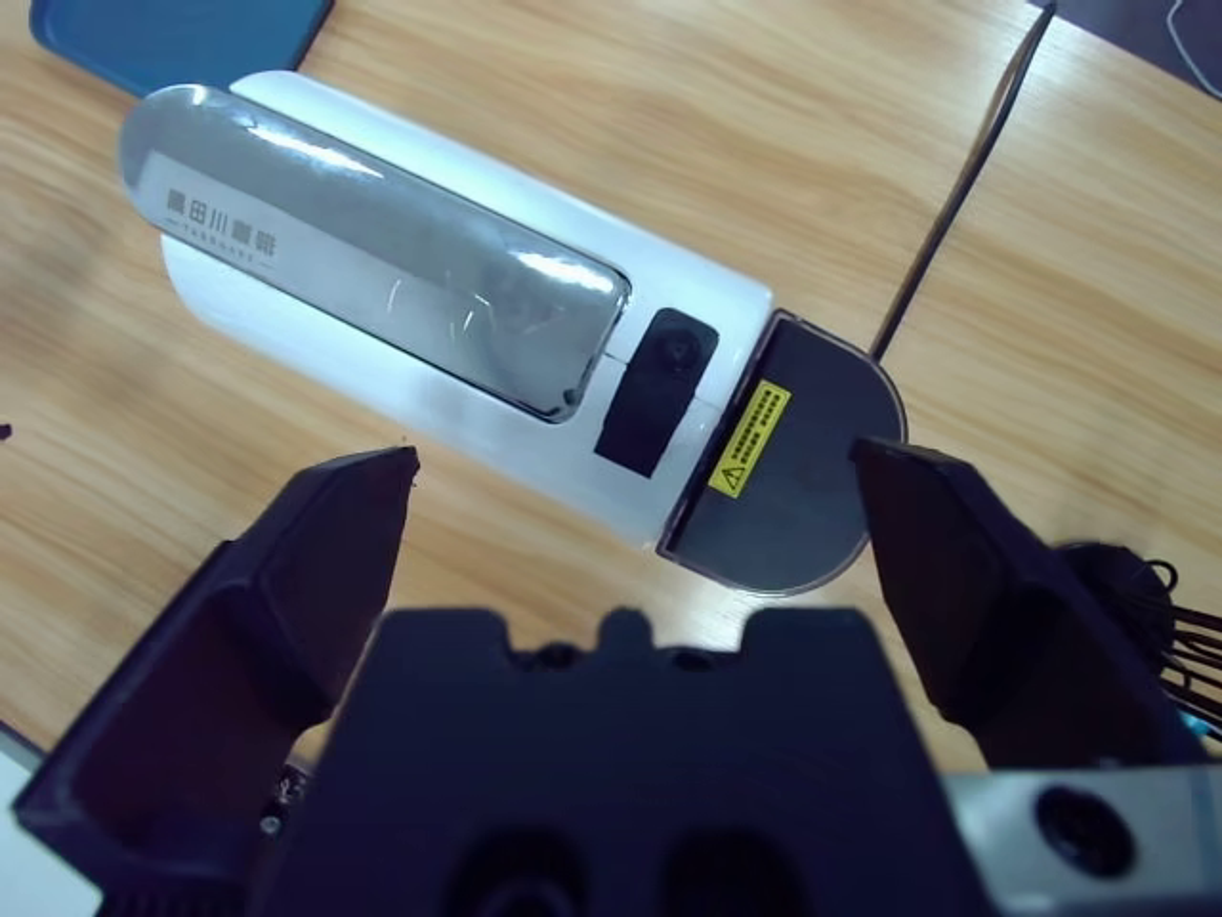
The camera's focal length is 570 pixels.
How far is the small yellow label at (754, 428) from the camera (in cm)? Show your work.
True span ≈ 4.6 cm
Opposite edges: (722, 492), (777, 385)
Span in pixels = √((777 - 722)² + (492 - 385)²) = 120 px
Depth = focal length · true span / span in pixels = 570 · 4.6 / 120 = 21.9 cm
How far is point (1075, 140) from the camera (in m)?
0.362
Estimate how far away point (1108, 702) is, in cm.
6.1
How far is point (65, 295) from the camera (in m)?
0.416
